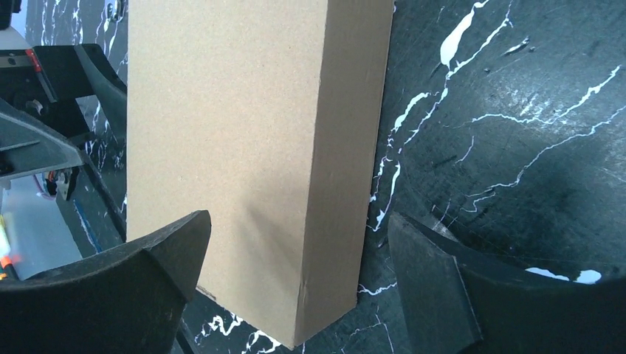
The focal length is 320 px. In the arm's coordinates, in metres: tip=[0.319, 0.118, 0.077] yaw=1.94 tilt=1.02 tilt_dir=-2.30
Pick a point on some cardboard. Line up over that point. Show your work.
Cardboard: pixel (257, 73)
Going straight down, the gripper lands at: (299, 217)
Offset right in the image ≈ -0.023 m
Offset up in the image ≈ 0.071 m
Image right, in the arm's axes = (cos(yaw), sin(yaw)) = (cos(1.94), sin(1.94)) = (-0.361, 0.933)
Image up, in the arm's axes = (-sin(yaw), cos(yaw)) = (-0.933, -0.361)
Move = offset right × image right + offset up × image up = -0.023 × (-0.361, 0.933) + 0.071 × (-0.933, -0.361) = (-0.058, -0.047) m
New position = tip + move = (0.319, 0.118) + (-0.058, -0.047) = (0.261, 0.071) m
Distance to move = √((-0.058)² + (-0.047)²) = 0.075 m
Lined up already (within 0.02 m)? 0.075 ≥ 0.02, so no
